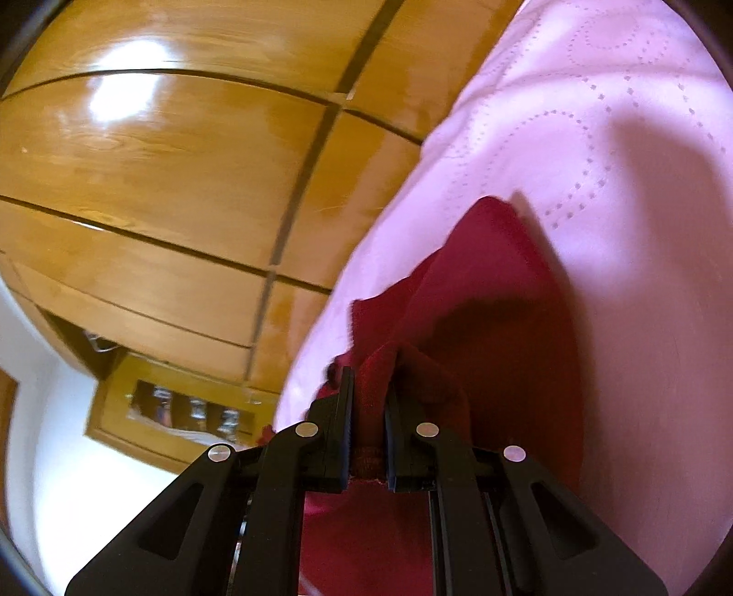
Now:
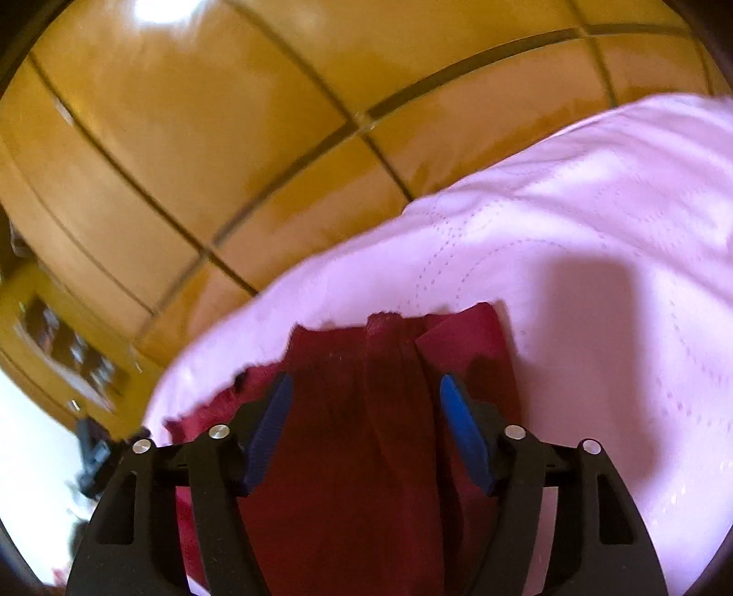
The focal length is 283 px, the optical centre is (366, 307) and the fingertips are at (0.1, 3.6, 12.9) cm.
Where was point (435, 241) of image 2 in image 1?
[450, 169]
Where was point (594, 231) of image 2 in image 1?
[578, 79]
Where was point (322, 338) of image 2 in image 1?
[378, 303]
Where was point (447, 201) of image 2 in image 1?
[447, 128]
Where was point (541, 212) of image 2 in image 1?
[525, 90]
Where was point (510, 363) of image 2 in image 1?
[544, 260]
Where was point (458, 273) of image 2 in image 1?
[476, 187]
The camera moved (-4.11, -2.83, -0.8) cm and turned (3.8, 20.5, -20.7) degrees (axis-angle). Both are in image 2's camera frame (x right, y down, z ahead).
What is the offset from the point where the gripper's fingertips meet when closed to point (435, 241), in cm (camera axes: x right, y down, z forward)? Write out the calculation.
Same point in image 1: (450, 169)
Lens distortion: too large to triangulate
Depth by eye ≈ 27.4 cm
Right of the camera ≈ 7.0 cm
Down from the camera ≈ -6.6 cm
Offset = (right, down, depth) - fingertips = (7.0, -6.6, 27.4) - (0.1, 3.6, 12.9) = (6.9, -10.2, 14.5) cm
Would closing now pinch that exact spot? no
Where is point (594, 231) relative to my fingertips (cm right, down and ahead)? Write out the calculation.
Same point in image 1: (578, 79)
Lens distortion: too large to triangulate
Depth by eye ≈ 15.5 cm
Right of the camera ≈ 17.1 cm
Down from the camera ≈ -5.7 cm
Offset = (right, down, depth) - fingertips = (17.1, -5.7, 15.5) - (0.1, 3.6, 12.9) = (17.0, -9.3, 2.6) cm
Would closing now pinch that exact spot? no
